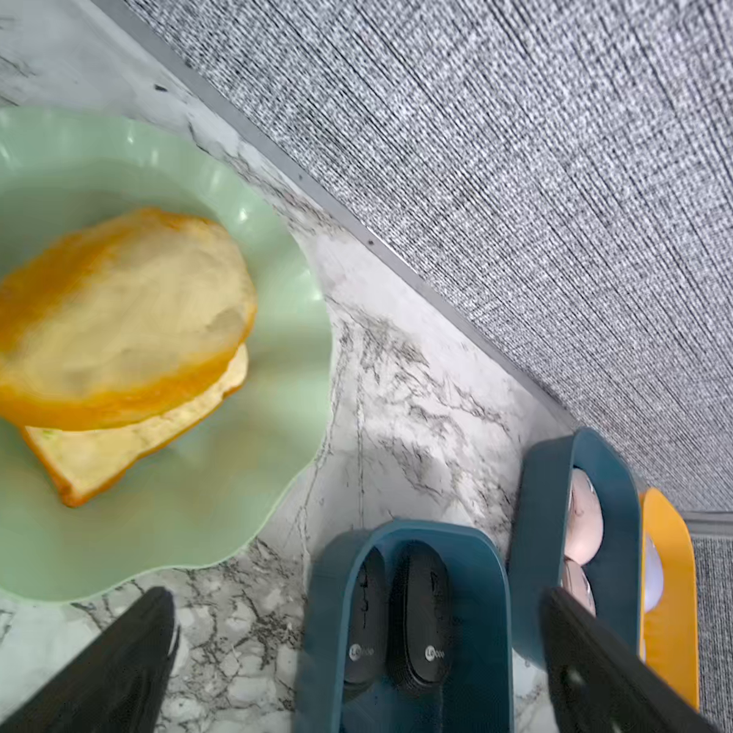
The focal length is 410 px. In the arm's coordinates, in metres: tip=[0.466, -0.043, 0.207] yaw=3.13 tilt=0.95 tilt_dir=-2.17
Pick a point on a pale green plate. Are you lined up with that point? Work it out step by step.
Pale green plate: pixel (3, 179)
Where the gripper would land, going straight down: (181, 552)
Gap right in the image ≈ -0.094 m
Gap up in the image ≈ 0.160 m
Image right, in the arm's axes = (cos(yaw), sin(yaw)) = (cos(3.13), sin(3.13)) = (-1.000, 0.012)
Image up, in the arm's axes = (-sin(yaw), cos(yaw)) = (-0.012, -1.000)
Move = gap right * image right + gap up * image up = -0.094 * (-1.000, 0.012) + 0.160 * (-0.012, -1.000) = (0.092, -0.161) m
Target = tip + move = (0.466, -0.043) + (0.092, -0.161) = (0.558, -0.204) m
Length of the move = sqrt(0.092^2 + (-0.161)^2) = 0.185 m
Lined up (within 0.02 m)? 0.185 >= 0.02, so no
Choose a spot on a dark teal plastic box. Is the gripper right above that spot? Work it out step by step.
Dark teal plastic box: pixel (472, 706)
Where the gripper would land, going straight down: (181, 552)
Gap right in the image ≈ 0.232 m
Gap up in the image ≈ -0.120 m
Image right, in the arm's axes = (cos(yaw), sin(yaw)) = (cos(3.13), sin(3.13)) = (-1.000, 0.012)
Image up, in the arm's axes = (-sin(yaw), cos(yaw)) = (-0.012, -1.000)
Move = gap right * image right + gap up * image up = 0.232 * (-1.000, 0.012) + (-0.120) * (-0.012, -1.000) = (-0.231, 0.123) m
Target = tip + move = (0.466, -0.043) + (-0.231, 0.123) = (0.235, 0.080) m
Length of the move = sqrt((-0.231)^2 + 0.123^2) = 0.262 m
Lined up (within 0.02 m)? 0.262 >= 0.02, so no
